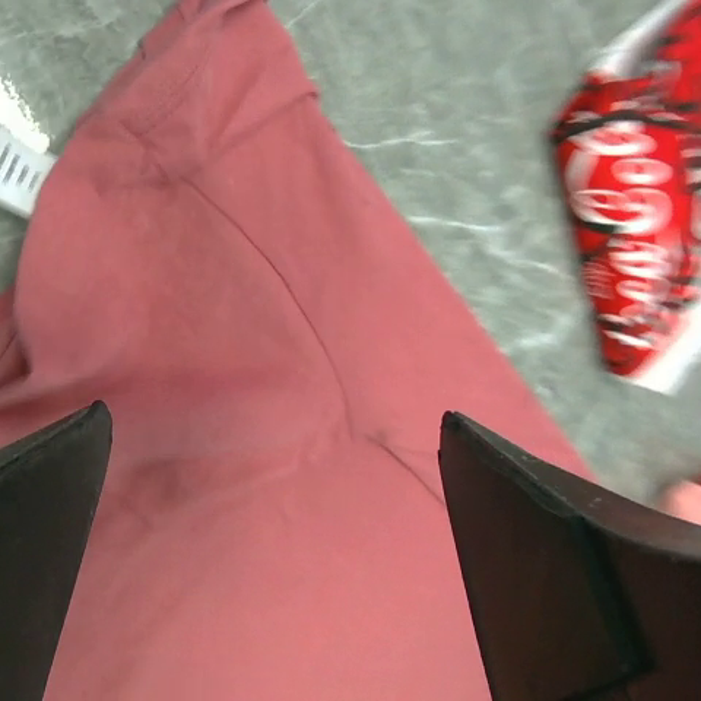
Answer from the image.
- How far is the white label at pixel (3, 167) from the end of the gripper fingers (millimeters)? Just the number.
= 138
